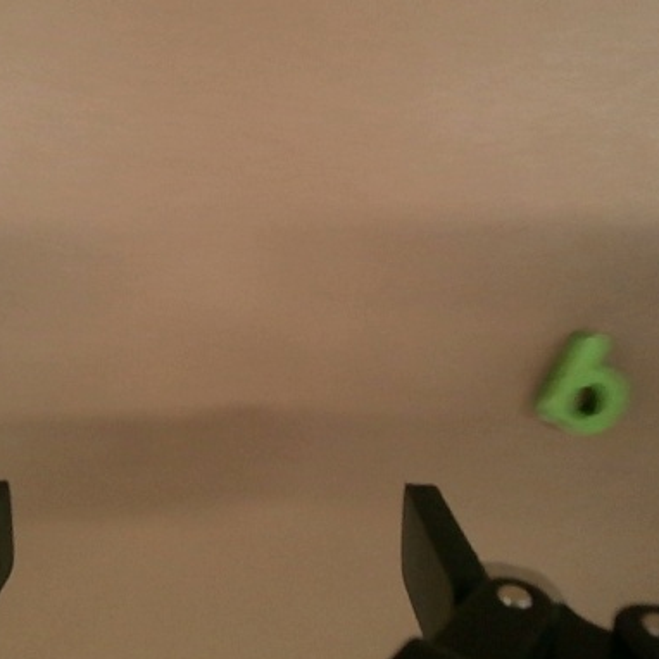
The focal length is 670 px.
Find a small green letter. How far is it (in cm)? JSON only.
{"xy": [582, 399], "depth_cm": 23.2}
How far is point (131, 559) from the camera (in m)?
0.244
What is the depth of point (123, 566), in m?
0.244
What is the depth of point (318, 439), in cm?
23.7
